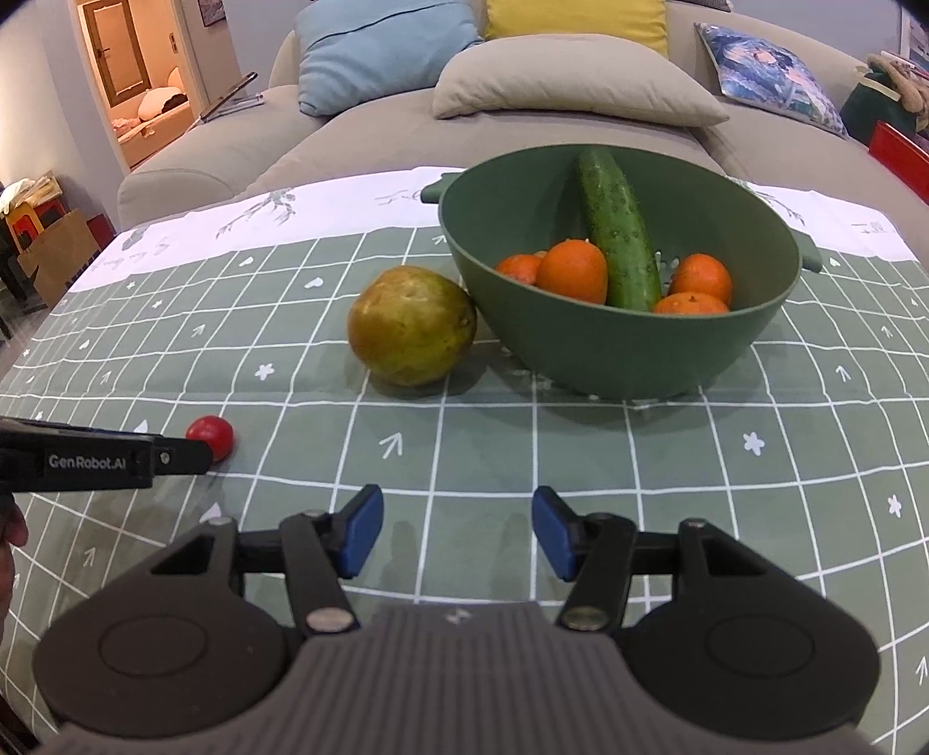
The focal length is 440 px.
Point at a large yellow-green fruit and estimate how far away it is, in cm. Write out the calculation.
Pixel: (411, 323)
Edge pixels: (369, 368), (454, 283)
Apparent size = sqrt((454 - 369)^2 + (368 - 283)^2) = 120 px
Real size: about 6.0 cm
Distance from the camera = focal length * real size / apparent size = 440 * 6.0 / 120 = 22.0 cm
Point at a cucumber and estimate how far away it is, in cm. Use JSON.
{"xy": [614, 221], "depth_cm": 22.9}
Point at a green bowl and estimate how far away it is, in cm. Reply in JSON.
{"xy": [514, 202], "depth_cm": 27.8}
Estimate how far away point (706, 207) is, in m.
0.244
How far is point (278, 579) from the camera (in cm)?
17.4
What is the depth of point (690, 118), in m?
0.485
